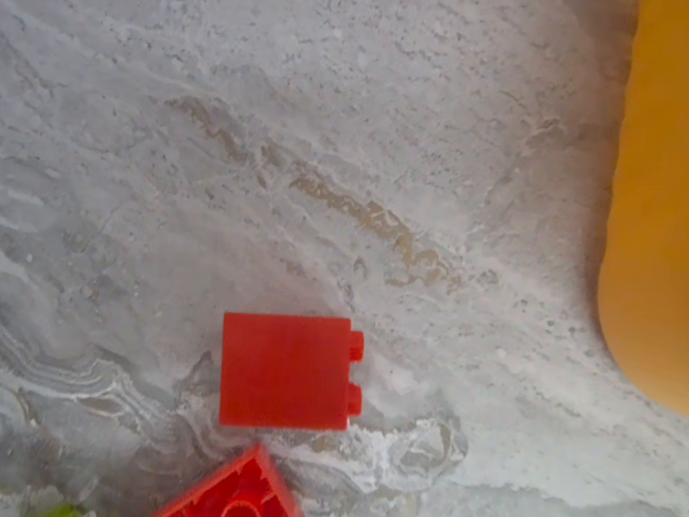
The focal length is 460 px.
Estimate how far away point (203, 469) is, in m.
0.166
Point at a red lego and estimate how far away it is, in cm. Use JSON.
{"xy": [284, 385], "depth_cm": 13.7}
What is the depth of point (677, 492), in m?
0.168
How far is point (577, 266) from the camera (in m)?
0.170
